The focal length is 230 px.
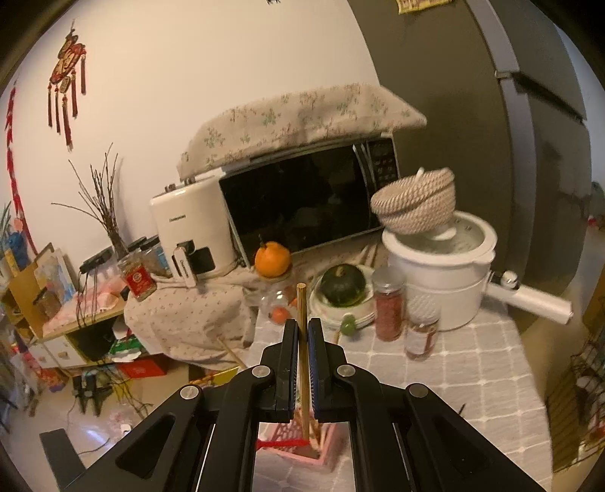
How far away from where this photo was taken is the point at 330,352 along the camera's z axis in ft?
0.30

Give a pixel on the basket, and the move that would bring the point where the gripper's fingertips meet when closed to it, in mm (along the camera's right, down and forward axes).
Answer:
[325, 450], offset (23, 172, 73)

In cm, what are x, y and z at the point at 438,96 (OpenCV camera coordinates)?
(37.6, -47.7, 44.1)

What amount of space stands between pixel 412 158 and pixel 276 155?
1.732 feet

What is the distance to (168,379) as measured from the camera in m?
0.83

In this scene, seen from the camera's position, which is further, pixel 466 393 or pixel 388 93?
pixel 388 93

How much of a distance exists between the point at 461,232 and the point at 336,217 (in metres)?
0.30

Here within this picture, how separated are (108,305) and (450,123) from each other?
1.30 m

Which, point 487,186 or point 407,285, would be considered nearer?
point 407,285

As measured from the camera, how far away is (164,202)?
536 mm

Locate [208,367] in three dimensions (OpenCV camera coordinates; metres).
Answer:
(-0.330, 0.351, 0.707)

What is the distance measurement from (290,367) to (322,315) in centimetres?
41.5

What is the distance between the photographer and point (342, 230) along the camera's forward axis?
0.59 m

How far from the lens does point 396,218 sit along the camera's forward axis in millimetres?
386

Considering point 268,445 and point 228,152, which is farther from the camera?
point 228,152

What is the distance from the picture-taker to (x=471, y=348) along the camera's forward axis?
0.34 m

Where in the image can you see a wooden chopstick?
(301, 310)

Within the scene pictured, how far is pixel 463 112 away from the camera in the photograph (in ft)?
1.28

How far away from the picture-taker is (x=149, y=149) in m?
0.66
